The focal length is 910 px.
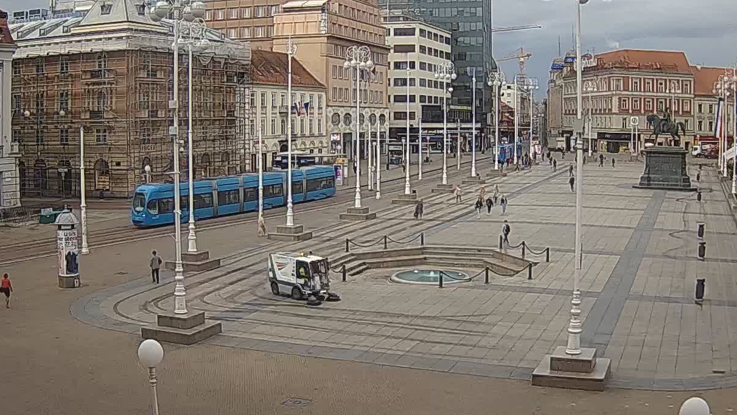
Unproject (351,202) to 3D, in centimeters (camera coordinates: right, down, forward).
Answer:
(-130, -39, 6932)

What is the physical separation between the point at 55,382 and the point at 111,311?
8276 millimetres

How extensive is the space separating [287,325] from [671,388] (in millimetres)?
11889

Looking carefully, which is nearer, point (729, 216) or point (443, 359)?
point (443, 359)

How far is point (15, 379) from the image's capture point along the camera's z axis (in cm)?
2200

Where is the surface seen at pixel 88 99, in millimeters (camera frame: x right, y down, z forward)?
(-21616, -8370, 69672)

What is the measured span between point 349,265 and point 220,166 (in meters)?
42.3

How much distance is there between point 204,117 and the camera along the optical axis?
250ft

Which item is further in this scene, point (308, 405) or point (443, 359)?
point (443, 359)

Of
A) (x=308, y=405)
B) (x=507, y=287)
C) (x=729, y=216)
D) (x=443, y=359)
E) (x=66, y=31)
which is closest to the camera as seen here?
(x=308, y=405)

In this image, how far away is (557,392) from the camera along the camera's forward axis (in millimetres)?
20564

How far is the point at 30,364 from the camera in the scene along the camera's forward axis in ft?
76.7

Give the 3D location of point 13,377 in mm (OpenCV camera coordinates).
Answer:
(-8599, 4106, 22214)

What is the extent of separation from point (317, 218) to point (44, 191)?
28.6m

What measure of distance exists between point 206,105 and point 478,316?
52.0 metres

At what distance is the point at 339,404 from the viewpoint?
65.1 feet

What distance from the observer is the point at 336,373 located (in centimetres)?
2239

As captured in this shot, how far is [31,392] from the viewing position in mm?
20948

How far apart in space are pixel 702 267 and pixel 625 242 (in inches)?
274

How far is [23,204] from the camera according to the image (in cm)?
6596

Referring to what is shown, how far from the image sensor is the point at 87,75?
69.7 metres

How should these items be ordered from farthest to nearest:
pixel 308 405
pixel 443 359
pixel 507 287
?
pixel 507 287, pixel 443 359, pixel 308 405

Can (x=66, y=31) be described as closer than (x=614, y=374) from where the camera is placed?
No
